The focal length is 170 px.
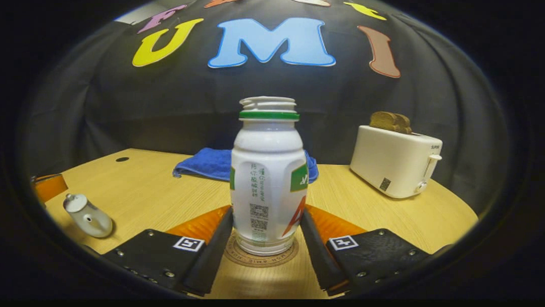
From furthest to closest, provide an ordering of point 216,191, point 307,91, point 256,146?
point 307,91 > point 216,191 > point 256,146

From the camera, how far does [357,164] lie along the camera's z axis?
374 millimetres

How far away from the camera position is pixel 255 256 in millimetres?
129

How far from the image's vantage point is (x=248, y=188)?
10.2cm

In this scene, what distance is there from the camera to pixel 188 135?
0.50 m

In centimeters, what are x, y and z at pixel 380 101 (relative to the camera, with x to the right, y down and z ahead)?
(32.9, -18.0, 40.7)

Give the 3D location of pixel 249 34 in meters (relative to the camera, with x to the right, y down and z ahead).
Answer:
(-0.058, -0.408, 0.377)

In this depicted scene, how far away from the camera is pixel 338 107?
429mm

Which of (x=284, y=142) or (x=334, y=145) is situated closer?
(x=284, y=142)

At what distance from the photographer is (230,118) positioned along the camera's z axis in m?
0.47

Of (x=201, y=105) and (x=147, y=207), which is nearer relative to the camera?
(x=147, y=207)

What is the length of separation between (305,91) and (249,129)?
0.38 m

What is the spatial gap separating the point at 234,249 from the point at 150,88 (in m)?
0.65

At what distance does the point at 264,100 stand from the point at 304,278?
173 mm

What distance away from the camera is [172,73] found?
1.420ft

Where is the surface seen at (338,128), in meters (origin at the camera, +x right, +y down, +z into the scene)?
(0.192, -0.084, 0.450)

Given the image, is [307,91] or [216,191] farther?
[307,91]

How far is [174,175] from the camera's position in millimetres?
331

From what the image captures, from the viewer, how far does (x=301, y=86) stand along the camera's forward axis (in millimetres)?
417

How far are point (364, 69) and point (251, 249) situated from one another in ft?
1.78

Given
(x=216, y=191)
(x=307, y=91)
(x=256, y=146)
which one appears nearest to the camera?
(x=256, y=146)

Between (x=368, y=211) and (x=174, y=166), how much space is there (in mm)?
468

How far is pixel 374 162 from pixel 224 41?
0.55 meters
